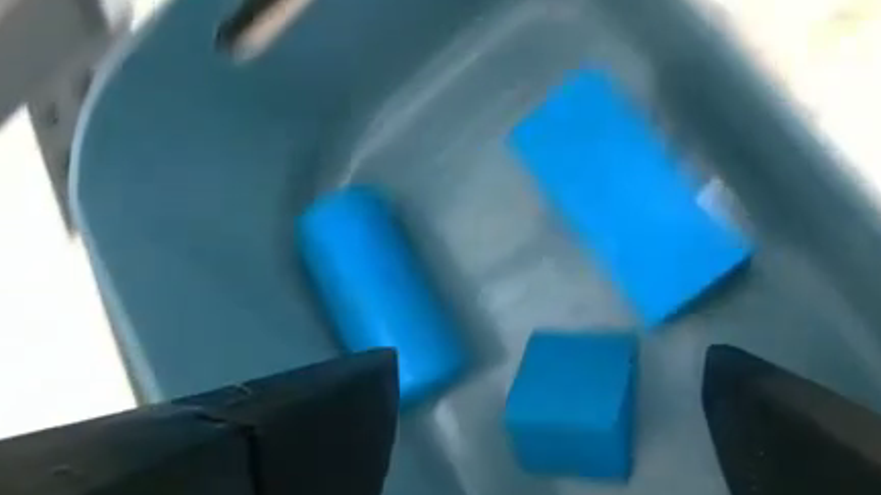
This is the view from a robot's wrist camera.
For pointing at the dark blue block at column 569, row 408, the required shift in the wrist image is down.
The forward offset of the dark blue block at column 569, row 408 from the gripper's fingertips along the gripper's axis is 59 mm.
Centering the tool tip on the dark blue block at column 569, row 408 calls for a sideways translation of 12 mm to the right.
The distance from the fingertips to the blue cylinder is 96 mm.
